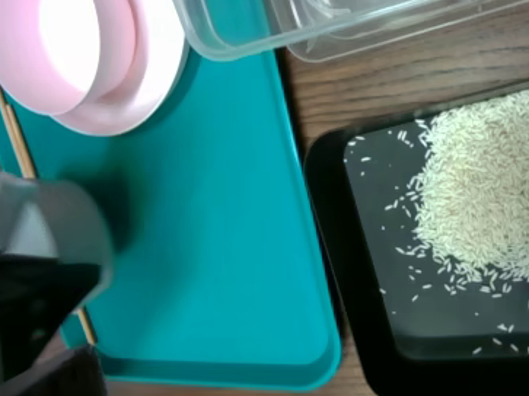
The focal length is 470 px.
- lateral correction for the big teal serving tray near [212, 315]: Left.
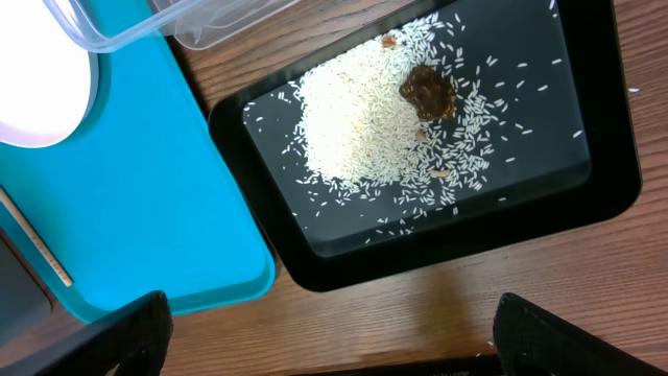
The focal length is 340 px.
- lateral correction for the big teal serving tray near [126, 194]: Left.
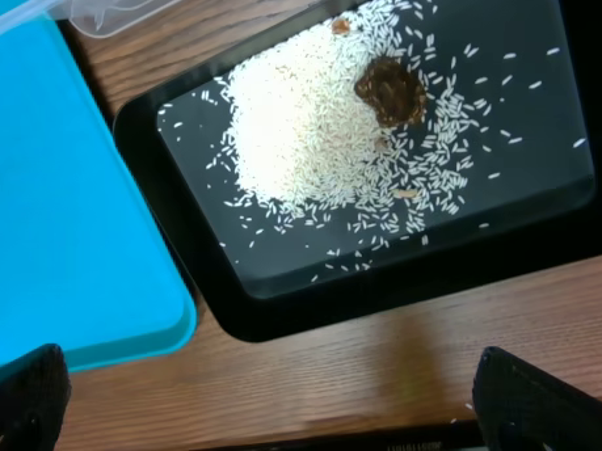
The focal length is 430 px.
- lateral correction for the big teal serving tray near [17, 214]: Left.
